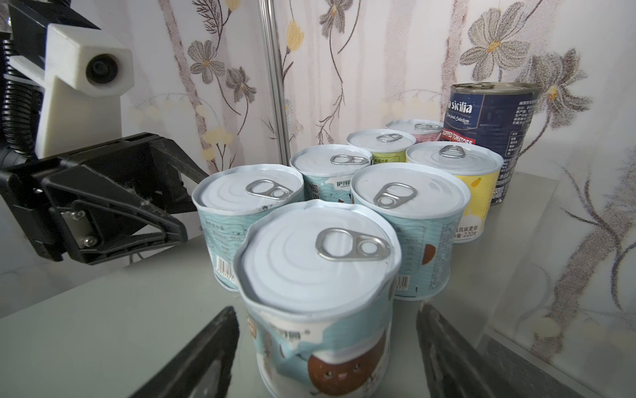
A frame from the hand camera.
Figure out whether the pale-lidded can at pixel (471, 162) lies left or right of the hand.
Options: right | left
right
fingertips—the short can at pixel (328, 165) distance?
Options: 83 mm | 56 mm | 124 mm
124 mm
How far must I push the gripper forward so the fingertips line up with the pale-lidded can at pixel (471, 162)?
Options: 113 mm | 76 mm | 168 mm
113 mm
In the wrist-mounted camera's picture, how far above or below the tool's aim does the pale-lidded can at pixel (471, 162) appear?
Options: up by 23 mm | down by 23 mm
up by 23 mm
